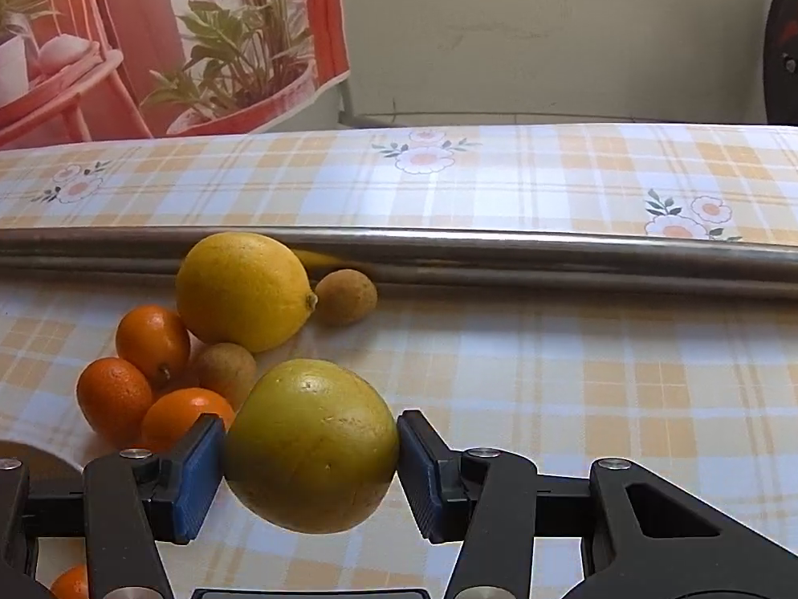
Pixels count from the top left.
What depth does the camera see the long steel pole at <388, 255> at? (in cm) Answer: 28.6 centimetres
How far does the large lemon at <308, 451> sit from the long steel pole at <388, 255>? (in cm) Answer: 17.9 centimetres
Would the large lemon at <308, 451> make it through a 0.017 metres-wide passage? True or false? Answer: false
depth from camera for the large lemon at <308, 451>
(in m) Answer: 0.117 metres
